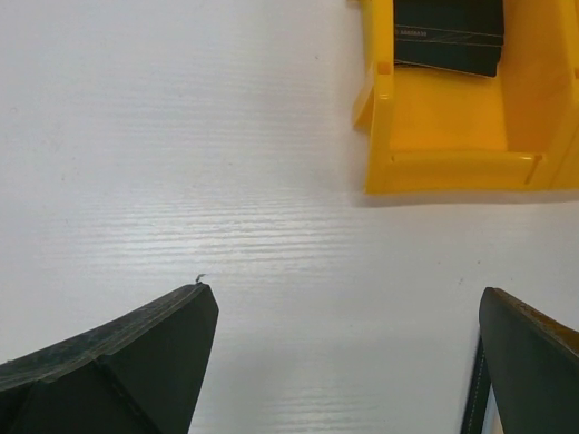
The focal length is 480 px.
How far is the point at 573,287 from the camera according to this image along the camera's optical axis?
0.308 metres

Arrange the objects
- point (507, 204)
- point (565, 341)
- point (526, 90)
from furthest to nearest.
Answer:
point (507, 204) > point (526, 90) > point (565, 341)

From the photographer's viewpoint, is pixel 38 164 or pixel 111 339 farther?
pixel 38 164

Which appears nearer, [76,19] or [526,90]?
[526,90]

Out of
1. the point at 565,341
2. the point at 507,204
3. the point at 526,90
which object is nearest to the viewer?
the point at 565,341

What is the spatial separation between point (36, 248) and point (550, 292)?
0.324 meters

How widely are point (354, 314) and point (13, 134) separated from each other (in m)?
0.228

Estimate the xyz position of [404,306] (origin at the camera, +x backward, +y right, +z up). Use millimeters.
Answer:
(-301, 74, -58)

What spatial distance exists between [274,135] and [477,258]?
0.156 metres

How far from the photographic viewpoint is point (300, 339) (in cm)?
29.5

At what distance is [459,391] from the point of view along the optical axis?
29.4 centimetres

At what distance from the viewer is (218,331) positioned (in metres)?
0.294

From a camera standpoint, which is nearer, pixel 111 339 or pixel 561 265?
pixel 111 339

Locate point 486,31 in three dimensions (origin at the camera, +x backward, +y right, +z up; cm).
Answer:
(-31.4, 13.2, 12.5)

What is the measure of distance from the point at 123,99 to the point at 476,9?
0.235 metres

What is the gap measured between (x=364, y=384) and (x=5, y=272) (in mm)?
218

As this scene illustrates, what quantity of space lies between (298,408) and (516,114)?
23.5 cm

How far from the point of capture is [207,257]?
0.988 feet

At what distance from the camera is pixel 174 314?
0.122 metres

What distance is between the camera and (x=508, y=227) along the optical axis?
12.32 inches

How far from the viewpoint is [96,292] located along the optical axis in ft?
0.969

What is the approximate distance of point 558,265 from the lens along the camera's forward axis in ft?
1.018

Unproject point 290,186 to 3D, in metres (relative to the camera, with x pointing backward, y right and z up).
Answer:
(-0.311, 0.001, 0.019)
